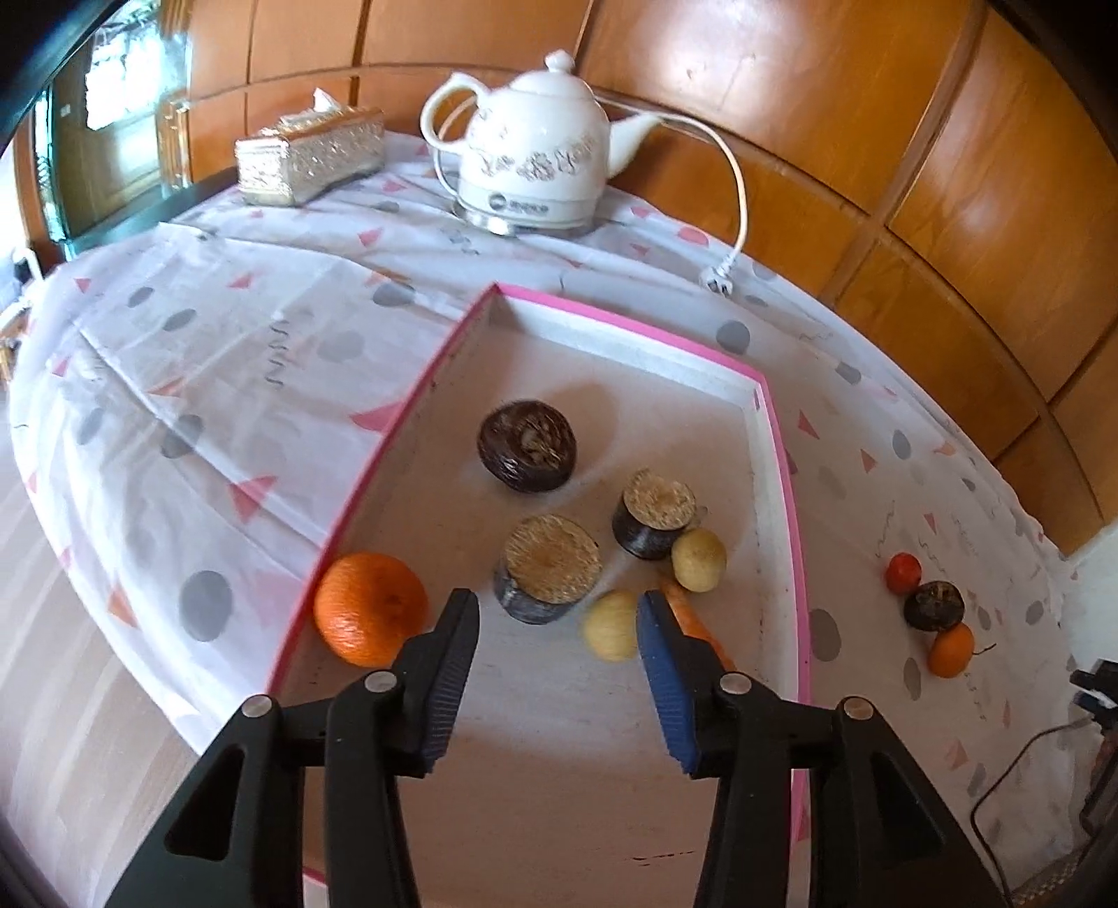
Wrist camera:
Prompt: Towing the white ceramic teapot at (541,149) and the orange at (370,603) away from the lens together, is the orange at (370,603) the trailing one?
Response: yes

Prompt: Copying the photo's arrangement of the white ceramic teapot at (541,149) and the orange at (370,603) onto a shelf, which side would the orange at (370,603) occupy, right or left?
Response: left

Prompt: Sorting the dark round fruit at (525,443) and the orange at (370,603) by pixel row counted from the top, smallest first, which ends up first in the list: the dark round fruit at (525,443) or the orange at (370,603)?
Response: the dark round fruit

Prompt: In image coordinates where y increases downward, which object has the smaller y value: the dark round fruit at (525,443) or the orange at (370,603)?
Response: the dark round fruit

